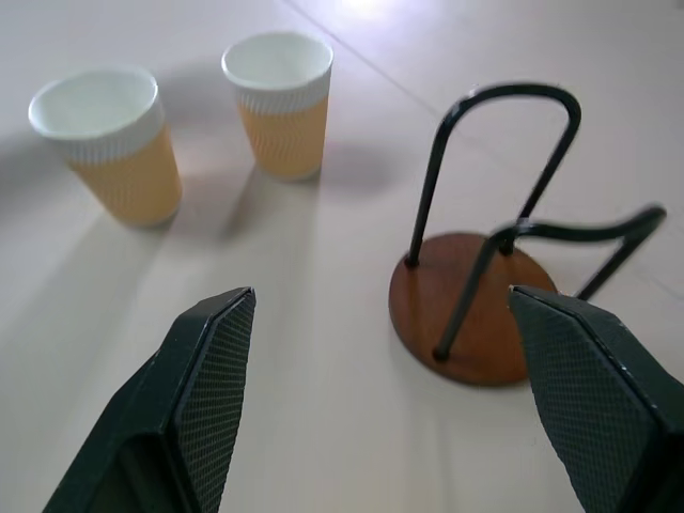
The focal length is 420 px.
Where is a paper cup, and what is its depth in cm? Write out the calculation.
Position in the image: (122, 155)
Endpoints: (86, 73), (121, 220)
Apparent size = √((121 − 86)² + (220 − 73)²) = 151 px
True size ≈ 9.6 cm
Depth = focal length × true size ÷ apparent size = 420 × 9.6 ÷ 151 = 26.7 cm
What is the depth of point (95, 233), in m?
0.30
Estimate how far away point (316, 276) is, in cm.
27.9
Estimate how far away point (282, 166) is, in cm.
31.7
